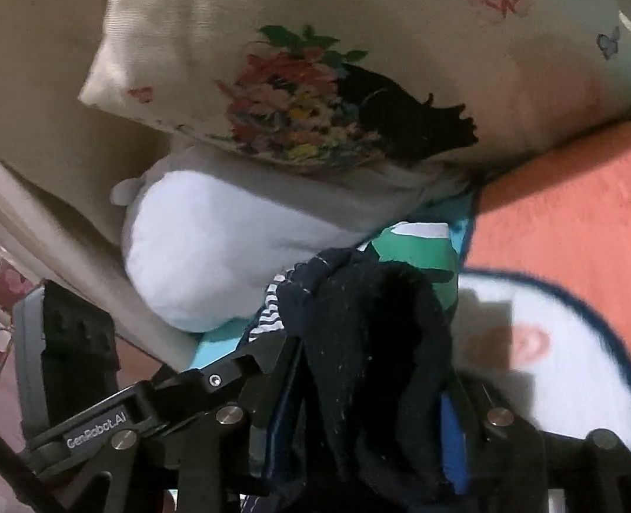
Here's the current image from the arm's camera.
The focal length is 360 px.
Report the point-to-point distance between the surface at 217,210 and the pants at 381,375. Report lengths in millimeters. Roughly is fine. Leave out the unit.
242

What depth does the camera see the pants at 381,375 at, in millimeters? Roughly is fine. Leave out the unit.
92

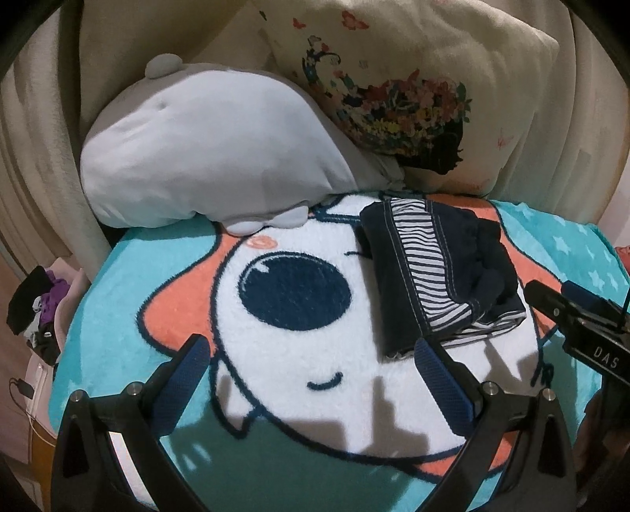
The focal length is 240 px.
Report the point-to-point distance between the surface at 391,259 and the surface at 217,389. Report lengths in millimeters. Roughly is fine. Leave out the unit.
162

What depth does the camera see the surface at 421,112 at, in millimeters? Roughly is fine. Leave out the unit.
200

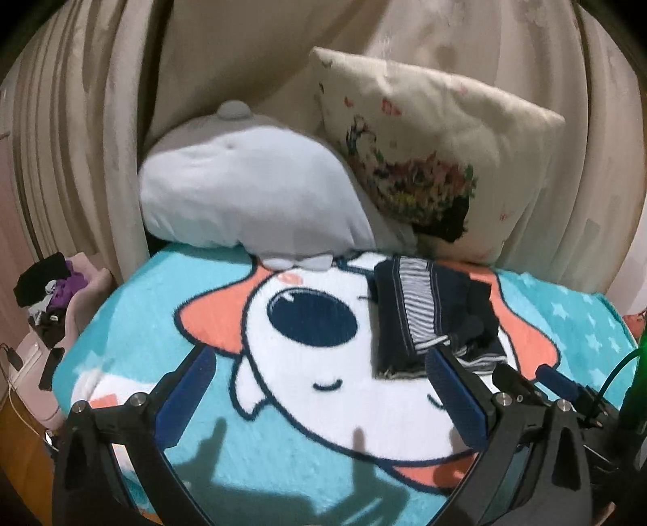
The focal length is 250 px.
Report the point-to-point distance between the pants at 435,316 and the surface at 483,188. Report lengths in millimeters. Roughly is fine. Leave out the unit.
191

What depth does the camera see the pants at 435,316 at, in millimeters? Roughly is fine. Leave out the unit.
224

